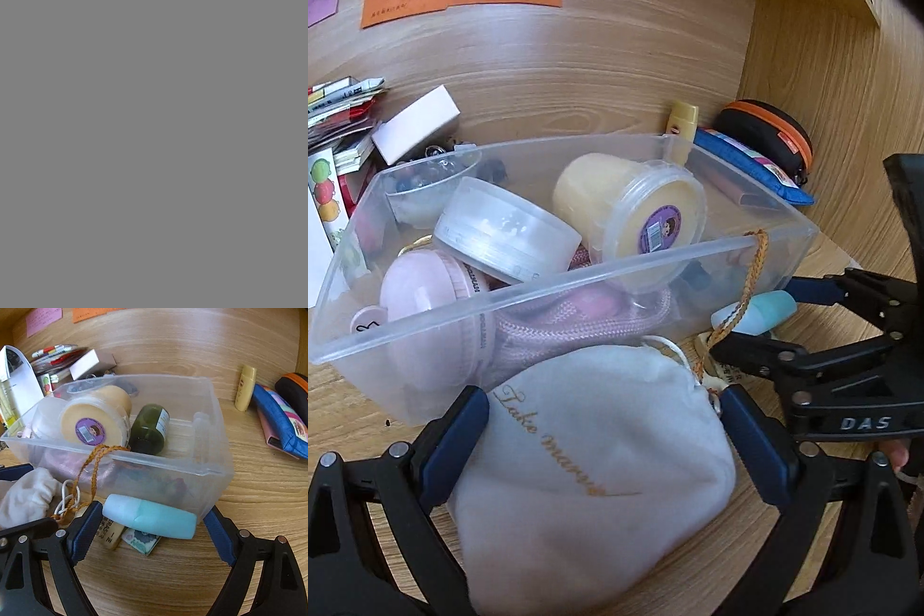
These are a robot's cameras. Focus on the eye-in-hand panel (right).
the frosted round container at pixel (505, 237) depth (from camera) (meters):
0.098
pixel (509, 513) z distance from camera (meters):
0.072
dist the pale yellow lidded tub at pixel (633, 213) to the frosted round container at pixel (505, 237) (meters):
0.052
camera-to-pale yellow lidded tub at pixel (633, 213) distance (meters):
0.115
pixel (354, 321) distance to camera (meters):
0.078
